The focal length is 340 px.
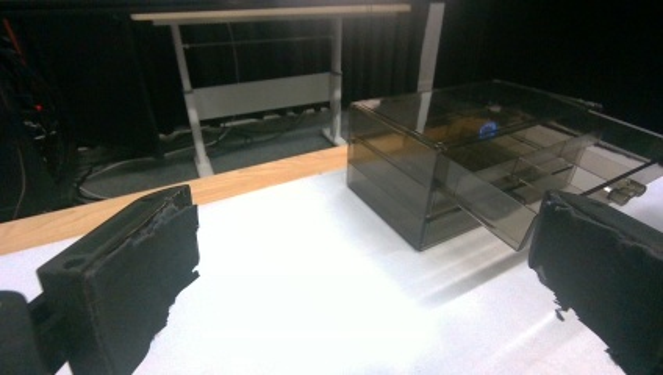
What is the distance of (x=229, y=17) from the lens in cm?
103.2

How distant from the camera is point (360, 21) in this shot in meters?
2.217

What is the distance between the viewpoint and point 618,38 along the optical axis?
876mm

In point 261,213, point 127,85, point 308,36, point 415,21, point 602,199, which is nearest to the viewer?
point 602,199

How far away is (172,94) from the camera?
5.580ft

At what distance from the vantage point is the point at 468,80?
1351mm

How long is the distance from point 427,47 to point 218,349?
265.5 centimetres

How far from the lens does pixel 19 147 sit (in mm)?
1097

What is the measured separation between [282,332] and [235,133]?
195.8cm

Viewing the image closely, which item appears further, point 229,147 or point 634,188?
point 229,147

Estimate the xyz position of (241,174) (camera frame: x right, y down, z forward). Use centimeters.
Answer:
(-12.2, -1.9, 46.0)

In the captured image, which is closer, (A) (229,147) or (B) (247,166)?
(B) (247,166)

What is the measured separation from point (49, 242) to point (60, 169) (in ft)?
4.785

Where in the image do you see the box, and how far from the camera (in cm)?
(471, 174), 24.7 cm

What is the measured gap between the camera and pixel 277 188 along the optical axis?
0.403 meters

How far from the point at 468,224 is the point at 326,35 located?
5.876ft

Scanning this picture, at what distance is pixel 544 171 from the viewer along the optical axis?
0.352 meters

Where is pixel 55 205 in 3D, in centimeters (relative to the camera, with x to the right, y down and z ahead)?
(-102.7, 6.5, 125.2)
